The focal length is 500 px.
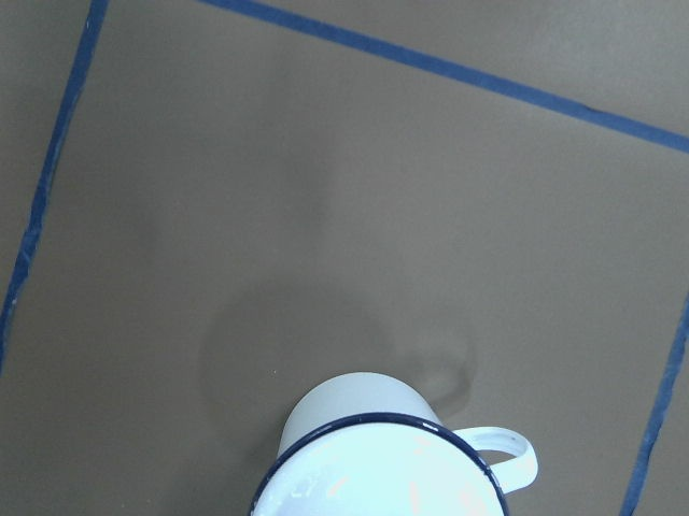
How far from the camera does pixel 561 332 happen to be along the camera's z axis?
30.8 centimetres

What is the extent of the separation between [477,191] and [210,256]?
165mm

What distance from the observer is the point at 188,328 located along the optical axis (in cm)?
29.8

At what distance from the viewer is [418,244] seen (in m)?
0.303

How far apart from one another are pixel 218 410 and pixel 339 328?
0.287 feet

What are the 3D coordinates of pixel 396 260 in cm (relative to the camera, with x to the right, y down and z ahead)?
(3.1, 0.0, 30.3)

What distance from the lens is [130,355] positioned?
297 millimetres

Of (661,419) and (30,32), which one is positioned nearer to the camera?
(30,32)

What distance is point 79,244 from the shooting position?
0.294 meters

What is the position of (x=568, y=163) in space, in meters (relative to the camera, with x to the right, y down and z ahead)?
(0.137, -0.059, 0.306)

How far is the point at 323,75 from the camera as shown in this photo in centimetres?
29.8

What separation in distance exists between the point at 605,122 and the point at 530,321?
13.1 cm

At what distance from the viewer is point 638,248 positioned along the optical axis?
1.013 feet

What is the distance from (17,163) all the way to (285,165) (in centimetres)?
15.6

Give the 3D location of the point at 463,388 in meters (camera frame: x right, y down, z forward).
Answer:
(0.072, 0.078, 0.306)

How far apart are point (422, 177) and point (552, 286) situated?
104 millimetres

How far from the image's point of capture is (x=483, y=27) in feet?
0.992

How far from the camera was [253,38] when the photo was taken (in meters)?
0.296

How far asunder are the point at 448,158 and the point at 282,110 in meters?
0.103
